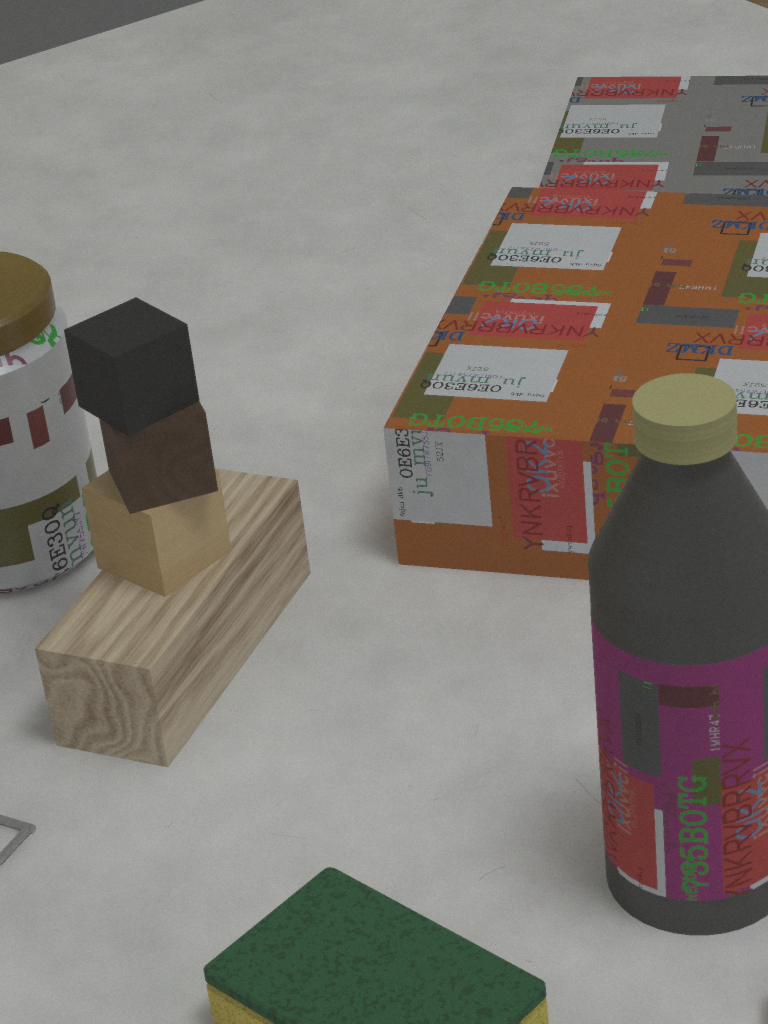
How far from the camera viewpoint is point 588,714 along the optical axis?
0.844 meters

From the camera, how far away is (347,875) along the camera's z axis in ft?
2.452

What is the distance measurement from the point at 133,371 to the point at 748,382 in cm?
24.8

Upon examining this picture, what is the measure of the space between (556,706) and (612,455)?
100 millimetres

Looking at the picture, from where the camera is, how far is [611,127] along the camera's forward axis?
1.244 meters

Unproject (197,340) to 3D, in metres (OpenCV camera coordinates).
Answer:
(-0.090, -0.082, 1.114)

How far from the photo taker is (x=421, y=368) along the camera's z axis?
3.071ft

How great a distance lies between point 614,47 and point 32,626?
0.615 m

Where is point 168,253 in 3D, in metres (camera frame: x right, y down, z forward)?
(-0.111, -0.134, 1.197)

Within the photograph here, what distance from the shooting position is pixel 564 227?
1.030m

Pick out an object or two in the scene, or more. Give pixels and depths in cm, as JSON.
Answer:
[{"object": "bottle", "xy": [684, 668], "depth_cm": 68.5}, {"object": "block", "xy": [155, 536], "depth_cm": 84.0}]

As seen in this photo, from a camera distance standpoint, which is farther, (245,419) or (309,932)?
(245,419)

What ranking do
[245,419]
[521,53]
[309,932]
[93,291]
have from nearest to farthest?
1. [309,932]
2. [245,419]
3. [93,291]
4. [521,53]

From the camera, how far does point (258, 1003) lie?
0.704 meters

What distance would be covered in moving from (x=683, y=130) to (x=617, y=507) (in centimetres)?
58.5

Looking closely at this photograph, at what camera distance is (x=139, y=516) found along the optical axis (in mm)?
839

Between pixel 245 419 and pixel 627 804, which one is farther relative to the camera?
pixel 245 419

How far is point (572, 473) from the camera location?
0.888m
